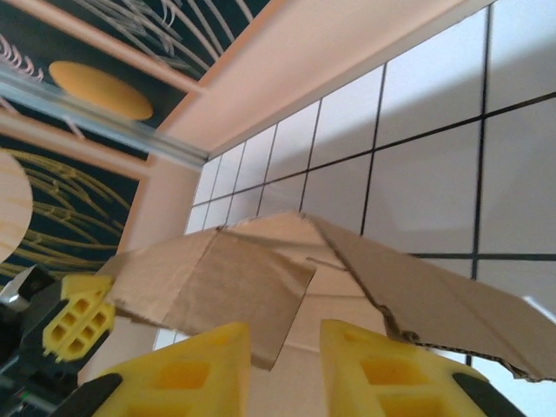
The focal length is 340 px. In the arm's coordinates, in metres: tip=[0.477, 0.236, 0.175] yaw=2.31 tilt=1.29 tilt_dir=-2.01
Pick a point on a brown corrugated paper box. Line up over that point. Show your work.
Brown corrugated paper box: pixel (282, 273)
Spot straight below the gripper: (543, 390)
Offset right in the picture ≈ -0.028 m
Offset up in the picture ≈ 0.036 m
Picture right, in the arm's axes = (cos(yaw), sin(yaw)) = (cos(2.31), sin(2.31)) = (-0.674, 0.739)
Picture up, in the arm's axes = (-sin(yaw), cos(yaw)) = (-0.739, -0.674)
Move = offset right * picture right + offset up * picture up = -0.028 * (-0.674, 0.739) + 0.036 * (-0.739, -0.674) = (-0.008, -0.045) m
New position = tip + move = (0.477, 0.236) + (-0.008, -0.045) = (0.469, 0.191) m
Distance to move = sqrt((-0.008)^2 + (-0.045)^2) = 0.046 m
Lined up already (within 0.02 m)? 0.046 >= 0.02, so no
